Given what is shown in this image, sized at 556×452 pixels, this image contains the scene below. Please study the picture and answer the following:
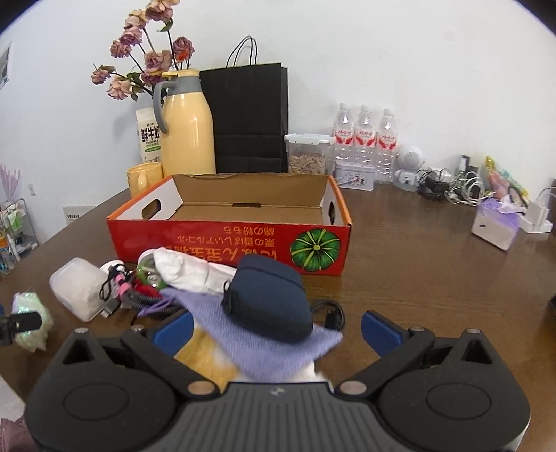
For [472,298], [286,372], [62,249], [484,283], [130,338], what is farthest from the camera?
[62,249]

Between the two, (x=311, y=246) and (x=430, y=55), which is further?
(x=430, y=55)

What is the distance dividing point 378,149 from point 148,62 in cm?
66.7

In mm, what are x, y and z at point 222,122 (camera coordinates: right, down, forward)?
(-155, -355, 640)

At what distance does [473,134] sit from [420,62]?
279mm

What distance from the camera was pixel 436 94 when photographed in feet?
1.832

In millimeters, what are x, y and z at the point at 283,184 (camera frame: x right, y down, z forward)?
(9, -131, 496)

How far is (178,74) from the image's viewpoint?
470mm

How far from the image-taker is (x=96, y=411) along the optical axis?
38mm

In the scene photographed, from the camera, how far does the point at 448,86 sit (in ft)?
1.744

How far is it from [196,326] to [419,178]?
0.739m

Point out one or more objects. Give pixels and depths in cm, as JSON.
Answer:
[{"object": "plush toy", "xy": [205, 362], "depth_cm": 14.9}, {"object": "red cardboard box", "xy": [229, 243], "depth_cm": 31.0}, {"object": "purple knit cloth", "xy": [264, 348], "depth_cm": 16.2}, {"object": "navy pouch", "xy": [269, 299], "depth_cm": 19.2}]

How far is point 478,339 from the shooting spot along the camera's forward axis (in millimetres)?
68

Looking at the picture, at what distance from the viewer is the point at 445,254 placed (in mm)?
370

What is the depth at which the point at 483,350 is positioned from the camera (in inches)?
2.45

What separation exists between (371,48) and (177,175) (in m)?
0.640

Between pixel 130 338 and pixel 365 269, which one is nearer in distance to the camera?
pixel 130 338

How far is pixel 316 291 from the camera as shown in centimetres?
29.7
